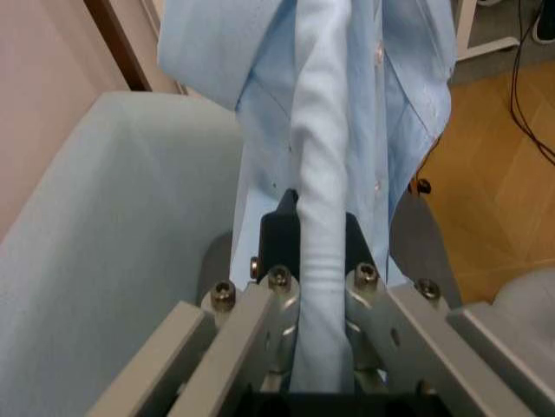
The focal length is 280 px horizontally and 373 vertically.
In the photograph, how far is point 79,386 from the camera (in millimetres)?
431

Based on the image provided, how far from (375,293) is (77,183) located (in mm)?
567

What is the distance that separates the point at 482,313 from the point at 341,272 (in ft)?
0.14

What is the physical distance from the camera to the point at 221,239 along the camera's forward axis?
2.703 feet

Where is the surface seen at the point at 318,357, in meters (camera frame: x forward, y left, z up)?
(0.096, -0.015, -0.038)

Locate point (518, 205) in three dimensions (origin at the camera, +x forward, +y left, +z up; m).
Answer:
(1.017, -0.896, 0.013)

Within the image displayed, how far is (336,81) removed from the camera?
0.10 metres

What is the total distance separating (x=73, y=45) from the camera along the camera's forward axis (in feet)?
2.19

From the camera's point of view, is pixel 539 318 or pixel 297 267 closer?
pixel 297 267

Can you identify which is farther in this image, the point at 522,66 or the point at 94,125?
the point at 522,66

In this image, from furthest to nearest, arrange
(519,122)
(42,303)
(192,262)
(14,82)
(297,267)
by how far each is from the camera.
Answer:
(519,122)
(192,262)
(14,82)
(42,303)
(297,267)

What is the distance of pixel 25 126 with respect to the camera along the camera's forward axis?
53.6cm

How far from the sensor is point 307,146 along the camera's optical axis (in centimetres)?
10.7

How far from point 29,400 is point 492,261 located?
1219 millimetres

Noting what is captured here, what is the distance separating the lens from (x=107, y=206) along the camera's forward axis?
1.738 ft

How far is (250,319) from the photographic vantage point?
0.254 feet

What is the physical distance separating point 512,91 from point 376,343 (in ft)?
5.41

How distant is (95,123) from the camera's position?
0.58 meters

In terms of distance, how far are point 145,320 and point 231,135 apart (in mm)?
348

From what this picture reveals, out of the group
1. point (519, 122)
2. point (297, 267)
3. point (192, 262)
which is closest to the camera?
point (297, 267)

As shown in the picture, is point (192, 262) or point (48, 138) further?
point (192, 262)

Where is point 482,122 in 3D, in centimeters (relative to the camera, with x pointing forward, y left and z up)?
(123.6, -93.0, 29.4)
